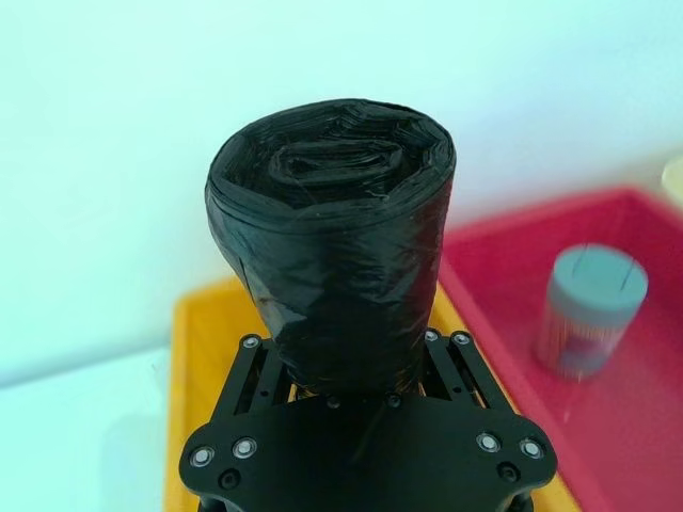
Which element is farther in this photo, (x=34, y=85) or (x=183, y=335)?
(x=183, y=335)

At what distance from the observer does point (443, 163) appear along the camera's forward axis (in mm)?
86

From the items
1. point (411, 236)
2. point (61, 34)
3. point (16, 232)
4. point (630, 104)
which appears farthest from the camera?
point (630, 104)

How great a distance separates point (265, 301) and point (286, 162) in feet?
0.107

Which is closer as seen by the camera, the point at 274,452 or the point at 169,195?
the point at 274,452

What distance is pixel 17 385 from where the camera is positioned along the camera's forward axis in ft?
1.170

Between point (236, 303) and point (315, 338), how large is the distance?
0.229 m

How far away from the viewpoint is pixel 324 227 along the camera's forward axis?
7.5 cm

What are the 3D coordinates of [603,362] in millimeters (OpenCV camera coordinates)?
(174, 69, 275)

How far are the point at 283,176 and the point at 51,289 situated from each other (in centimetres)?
29.7

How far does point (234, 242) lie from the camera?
0.280 ft

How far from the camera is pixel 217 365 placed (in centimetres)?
33.0

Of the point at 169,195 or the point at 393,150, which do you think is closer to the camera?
the point at 393,150

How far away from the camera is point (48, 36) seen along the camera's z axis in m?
0.198

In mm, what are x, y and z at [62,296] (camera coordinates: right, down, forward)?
(-211, 29, 315)

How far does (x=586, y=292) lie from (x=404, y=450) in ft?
0.633

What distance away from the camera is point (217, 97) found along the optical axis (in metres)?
0.238

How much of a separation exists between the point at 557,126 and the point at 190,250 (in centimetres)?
29.6

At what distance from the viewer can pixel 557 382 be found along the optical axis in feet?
0.951

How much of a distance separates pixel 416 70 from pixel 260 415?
9.07 inches

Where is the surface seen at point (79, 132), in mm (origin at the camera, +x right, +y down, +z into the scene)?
(-147, -70, 234)

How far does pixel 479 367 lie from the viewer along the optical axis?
0.138m

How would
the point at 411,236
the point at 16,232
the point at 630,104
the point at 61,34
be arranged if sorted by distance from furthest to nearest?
the point at 630,104 > the point at 16,232 > the point at 61,34 > the point at 411,236
